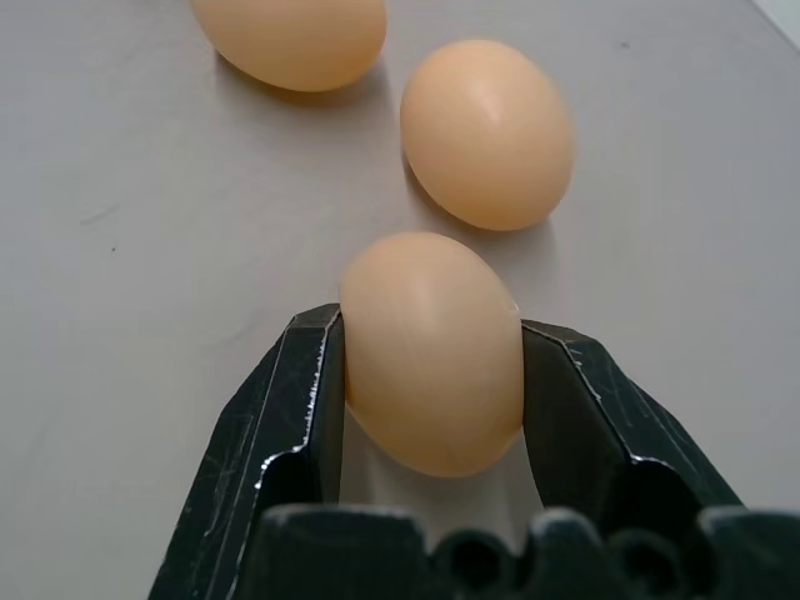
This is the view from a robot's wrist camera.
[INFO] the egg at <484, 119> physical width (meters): 0.039
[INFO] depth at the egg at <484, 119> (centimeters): 10.1
